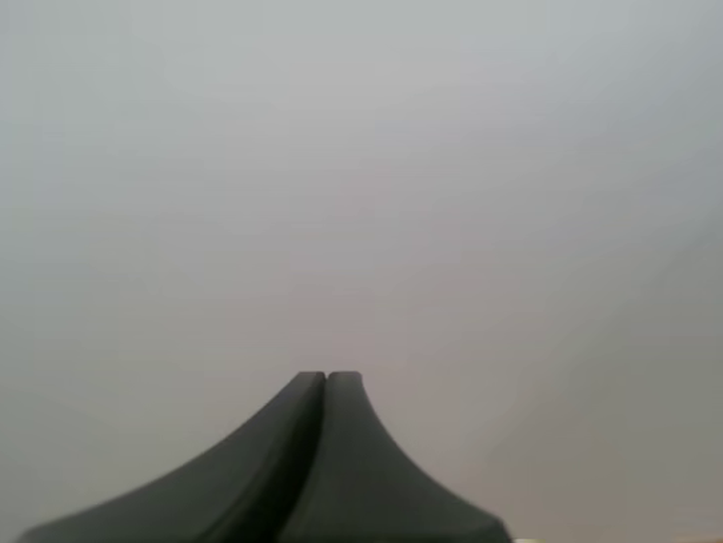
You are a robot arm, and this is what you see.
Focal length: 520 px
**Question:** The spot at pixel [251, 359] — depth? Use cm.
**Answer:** Roughly 50.6 cm from the viewpoint.

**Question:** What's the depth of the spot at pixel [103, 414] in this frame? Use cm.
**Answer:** 52.2 cm, roughly.

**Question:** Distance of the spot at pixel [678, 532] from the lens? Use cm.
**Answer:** Estimated at 49.5 cm.

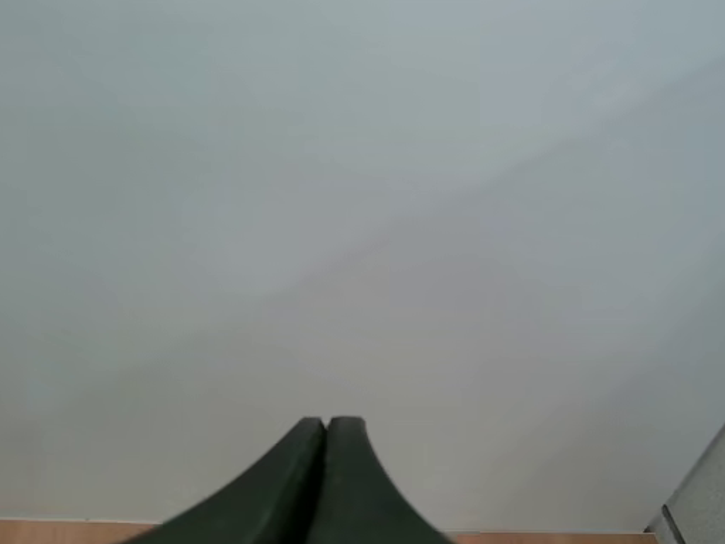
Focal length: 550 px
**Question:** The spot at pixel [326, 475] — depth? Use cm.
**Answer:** Roughly 8.9 cm from the viewpoint.

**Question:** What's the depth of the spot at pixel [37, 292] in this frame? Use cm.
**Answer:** 38.9 cm, roughly.

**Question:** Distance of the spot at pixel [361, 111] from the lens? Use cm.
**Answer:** Estimated at 32.0 cm.

